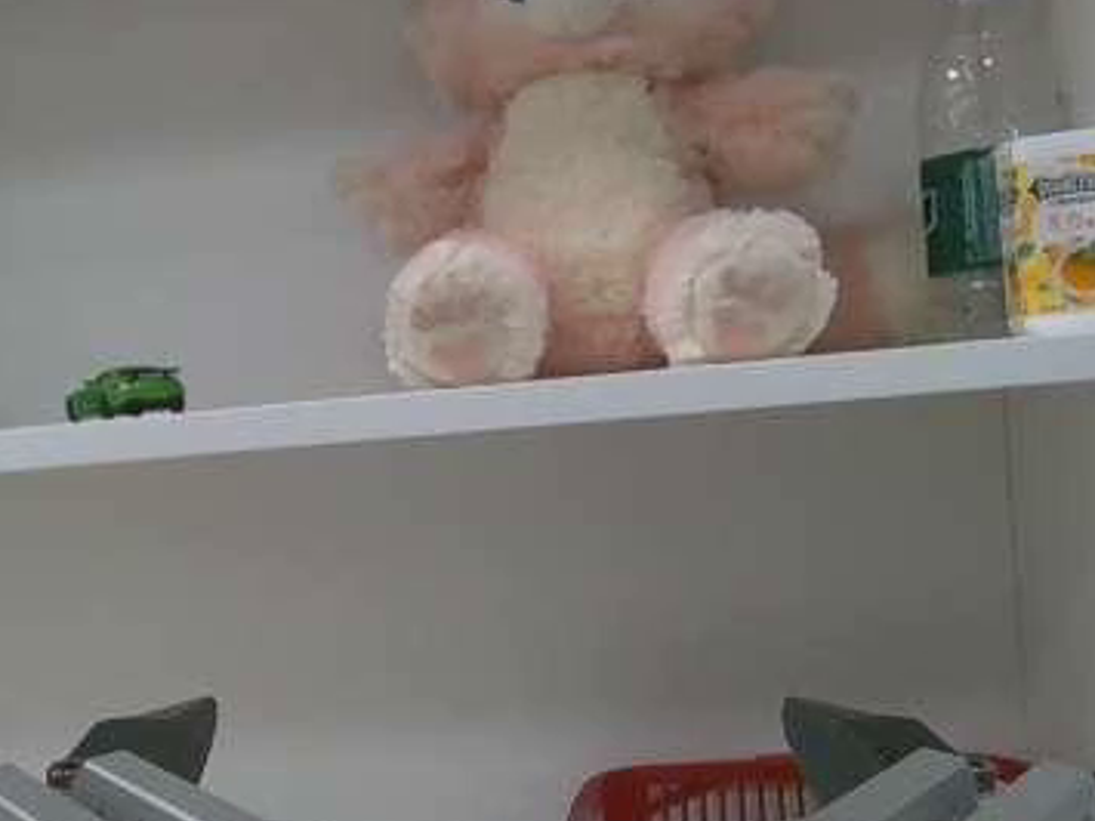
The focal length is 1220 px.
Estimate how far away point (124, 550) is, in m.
0.769
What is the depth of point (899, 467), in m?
0.685
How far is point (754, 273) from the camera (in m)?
0.481
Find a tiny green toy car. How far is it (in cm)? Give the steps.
Position in the image: (121, 390)
Edge pixels: (70, 396), (184, 385)
Size in the image = √((184 - 70)² + (396 - 385)²) = 115 px
True size ≈ 5.6 cm
Depth = focal length · true size / size in the image = 1220 · 5.6 / 115 = 59.4 cm
